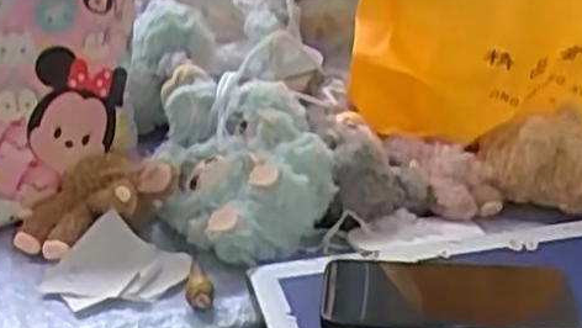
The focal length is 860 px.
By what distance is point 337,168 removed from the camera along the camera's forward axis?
2.272ft

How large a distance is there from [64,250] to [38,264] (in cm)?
2.3

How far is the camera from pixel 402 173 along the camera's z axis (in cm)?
74.0

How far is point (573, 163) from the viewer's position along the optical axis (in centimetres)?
72.1

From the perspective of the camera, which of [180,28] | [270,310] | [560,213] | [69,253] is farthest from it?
[180,28]

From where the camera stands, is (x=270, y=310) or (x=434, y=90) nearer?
(x=270, y=310)

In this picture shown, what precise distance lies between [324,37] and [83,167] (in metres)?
0.459

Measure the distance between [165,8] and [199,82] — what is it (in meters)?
0.101

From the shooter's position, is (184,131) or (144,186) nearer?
(144,186)

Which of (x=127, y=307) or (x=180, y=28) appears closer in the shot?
(x=127, y=307)

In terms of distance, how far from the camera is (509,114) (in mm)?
778

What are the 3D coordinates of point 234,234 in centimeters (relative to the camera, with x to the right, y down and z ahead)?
(-4.1, 5.2, 63.0)

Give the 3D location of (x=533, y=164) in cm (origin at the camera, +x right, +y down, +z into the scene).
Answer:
(20.3, 0.1, 72.4)

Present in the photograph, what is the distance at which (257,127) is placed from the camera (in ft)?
2.309

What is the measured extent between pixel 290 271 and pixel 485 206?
0.211 meters

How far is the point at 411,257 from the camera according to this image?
25.48 inches

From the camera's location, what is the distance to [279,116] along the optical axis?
0.696 metres

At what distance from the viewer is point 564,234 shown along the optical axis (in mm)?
680

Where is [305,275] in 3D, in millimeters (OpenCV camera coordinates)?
(10, 79, 611)

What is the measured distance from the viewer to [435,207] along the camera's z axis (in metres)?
0.733

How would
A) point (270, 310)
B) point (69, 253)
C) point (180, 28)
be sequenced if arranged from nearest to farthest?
1. point (270, 310)
2. point (69, 253)
3. point (180, 28)

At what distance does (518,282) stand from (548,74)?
24.9 centimetres

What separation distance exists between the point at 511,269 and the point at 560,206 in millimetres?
145
